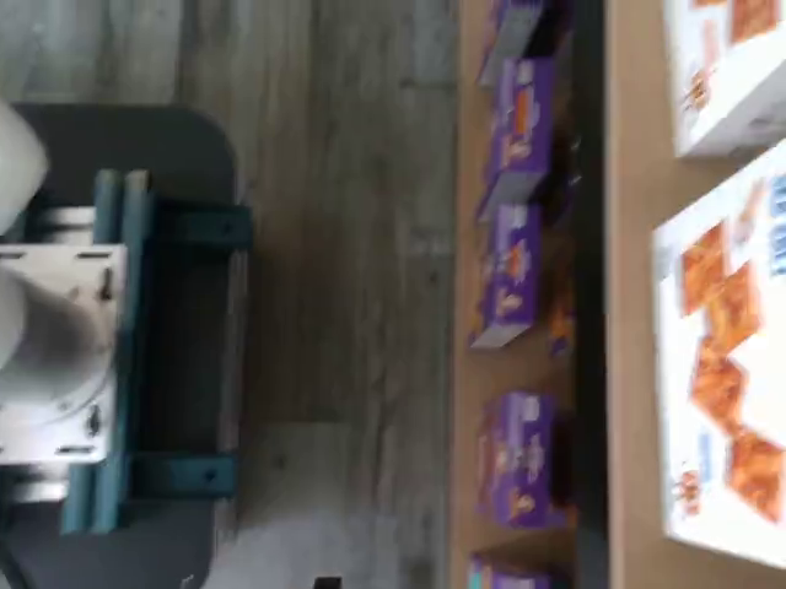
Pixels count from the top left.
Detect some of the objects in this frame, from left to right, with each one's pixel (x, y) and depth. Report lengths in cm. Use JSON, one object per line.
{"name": "purple box", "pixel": [506, 306], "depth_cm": 80.8}
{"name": "purple box", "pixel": [511, 25], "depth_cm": 91.9}
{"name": "purple box", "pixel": [516, 450], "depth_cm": 77.5}
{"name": "purple box", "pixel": [520, 151], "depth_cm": 84.1}
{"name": "white snack box", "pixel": [720, 264], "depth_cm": 28.8}
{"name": "white snack box", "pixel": [728, 57], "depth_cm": 31.3}

